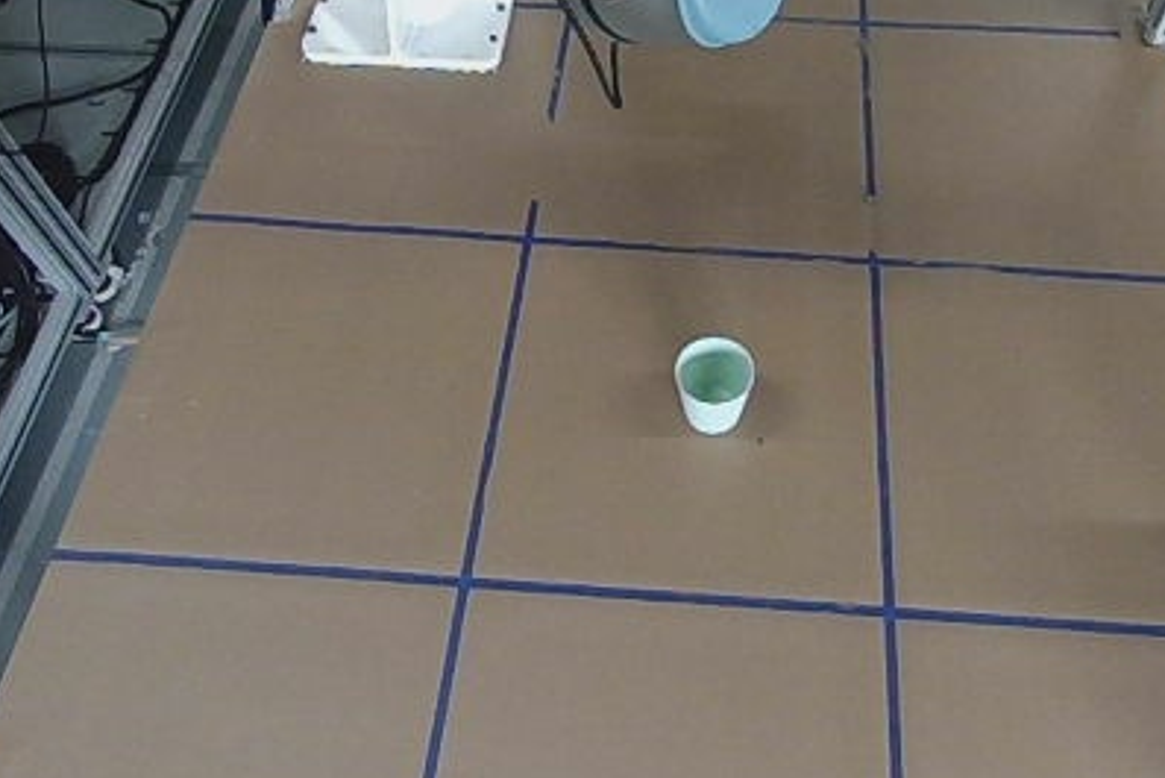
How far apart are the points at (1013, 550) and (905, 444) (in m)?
0.144
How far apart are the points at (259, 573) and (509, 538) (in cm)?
23.6
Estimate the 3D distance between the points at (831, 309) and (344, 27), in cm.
75.0
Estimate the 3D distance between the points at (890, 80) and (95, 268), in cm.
162.0
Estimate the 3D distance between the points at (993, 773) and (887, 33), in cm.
91.6
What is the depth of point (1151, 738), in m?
0.942
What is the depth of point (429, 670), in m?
0.976
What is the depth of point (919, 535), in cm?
104.8
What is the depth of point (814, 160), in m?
1.321
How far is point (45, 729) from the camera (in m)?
0.948
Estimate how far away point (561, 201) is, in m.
1.285
